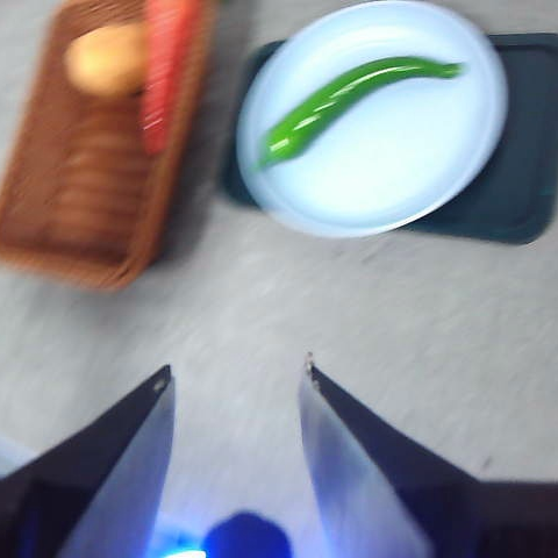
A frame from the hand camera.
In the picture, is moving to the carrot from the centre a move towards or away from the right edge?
away from
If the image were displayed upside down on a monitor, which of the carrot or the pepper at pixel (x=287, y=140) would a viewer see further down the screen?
the carrot
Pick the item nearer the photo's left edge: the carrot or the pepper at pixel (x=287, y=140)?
the carrot
